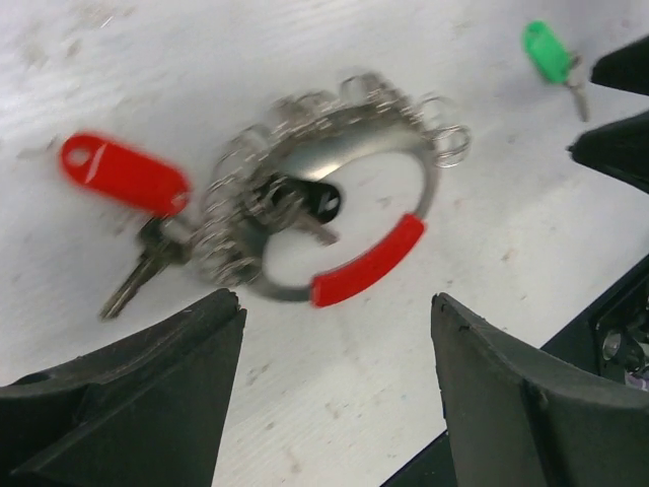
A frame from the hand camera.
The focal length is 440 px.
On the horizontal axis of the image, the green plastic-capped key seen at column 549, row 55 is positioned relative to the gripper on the right.
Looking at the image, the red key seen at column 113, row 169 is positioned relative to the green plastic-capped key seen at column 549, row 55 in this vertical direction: down.
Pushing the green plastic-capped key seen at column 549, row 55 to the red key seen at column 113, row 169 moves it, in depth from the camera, closer
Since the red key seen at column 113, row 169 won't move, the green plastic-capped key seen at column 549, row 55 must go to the left in the image to meet it.
